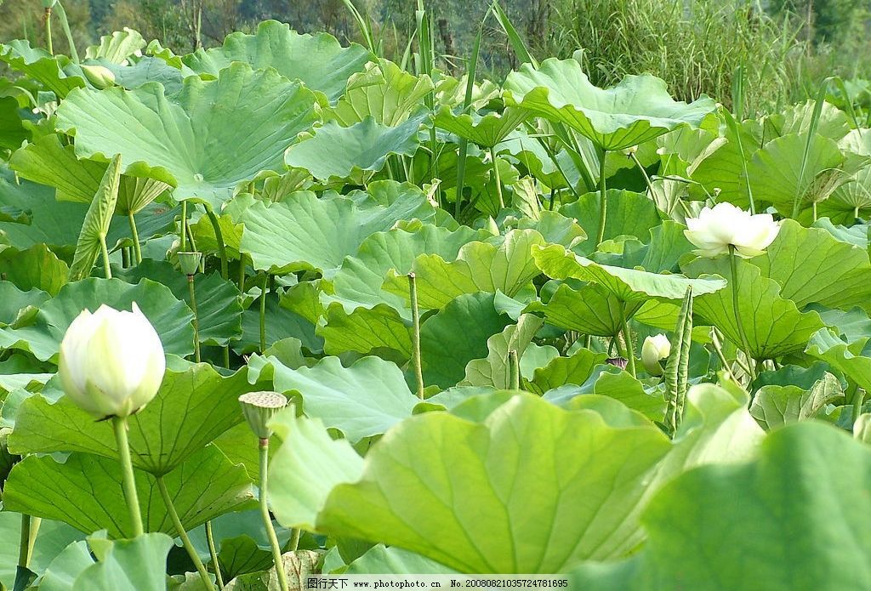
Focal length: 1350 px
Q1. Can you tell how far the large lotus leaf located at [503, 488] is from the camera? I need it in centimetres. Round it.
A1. 142 centimetres

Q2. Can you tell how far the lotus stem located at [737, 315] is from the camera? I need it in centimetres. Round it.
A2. 246 centimetres

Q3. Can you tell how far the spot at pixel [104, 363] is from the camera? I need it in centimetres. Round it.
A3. 170 centimetres

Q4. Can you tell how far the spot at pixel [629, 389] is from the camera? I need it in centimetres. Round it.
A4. 222 centimetres

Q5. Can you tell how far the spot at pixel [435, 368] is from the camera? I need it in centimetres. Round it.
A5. 277 centimetres

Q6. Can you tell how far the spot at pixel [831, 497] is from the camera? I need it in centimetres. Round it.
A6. 123 centimetres

